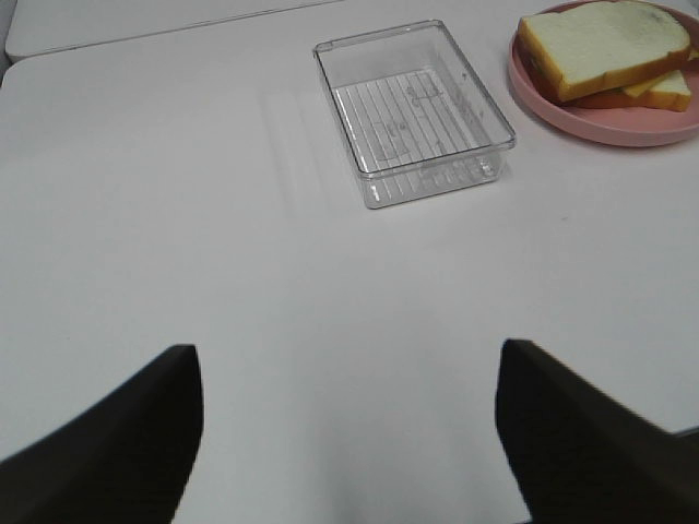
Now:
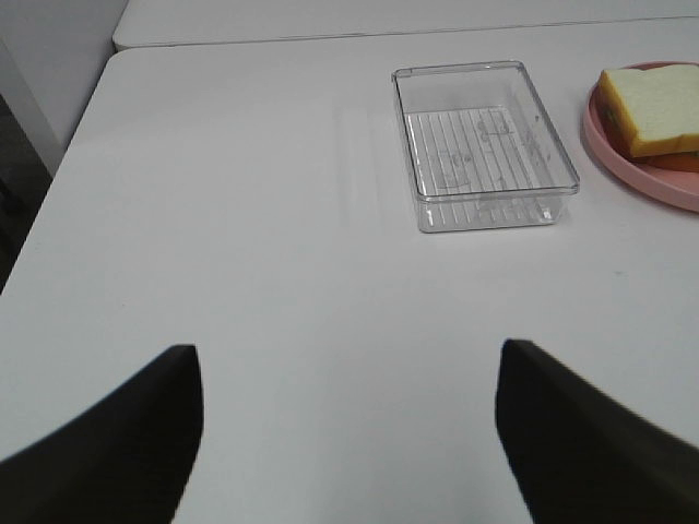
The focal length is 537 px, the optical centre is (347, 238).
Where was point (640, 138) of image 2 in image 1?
[566, 81]
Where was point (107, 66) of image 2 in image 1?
[4, 81]
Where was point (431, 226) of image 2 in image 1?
[378, 202]
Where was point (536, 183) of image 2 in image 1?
[473, 142]
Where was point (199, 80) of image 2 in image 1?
[108, 82]
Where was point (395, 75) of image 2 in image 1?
[317, 50]
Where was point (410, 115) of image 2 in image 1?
[337, 89]
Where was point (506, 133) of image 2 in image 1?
[436, 95]
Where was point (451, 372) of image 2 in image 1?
[420, 346]
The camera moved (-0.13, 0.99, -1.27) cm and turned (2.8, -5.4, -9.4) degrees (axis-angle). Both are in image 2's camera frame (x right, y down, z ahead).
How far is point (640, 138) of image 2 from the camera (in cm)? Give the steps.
Same point in image 1: (566, 81)
Lens distortion: small
Corrected for the turn = (566, 81) rotated by (-2.8, 5.4, 9.4) degrees = (646, 146)
Shift in y = 146 - 138 = 8 px, too small to triangulate
Estimated depth ≈ 48.4 cm
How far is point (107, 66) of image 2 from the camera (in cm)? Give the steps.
Same point in image 1: (4, 81)
Lens distortion: small
Corrected for the turn = (4, 81) rotated by (-2.8, 5.4, 9.4) degrees = (101, 70)
Shift in x = 101 - 107 = -6 px, too small to triangulate
Estimated depth ≈ 66.7 cm
